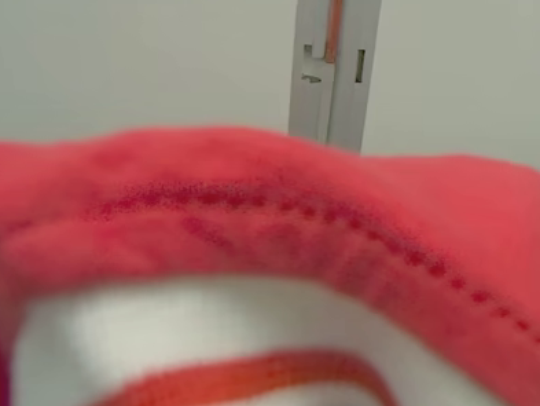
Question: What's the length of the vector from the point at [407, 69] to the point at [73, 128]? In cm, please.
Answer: 32.6 cm

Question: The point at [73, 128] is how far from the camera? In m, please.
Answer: 0.661 m

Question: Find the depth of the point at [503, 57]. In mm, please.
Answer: 702 mm

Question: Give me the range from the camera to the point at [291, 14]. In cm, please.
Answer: 65.4 cm

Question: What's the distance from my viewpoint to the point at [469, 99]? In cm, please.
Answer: 71.9 cm

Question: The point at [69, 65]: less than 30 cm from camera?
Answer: nope

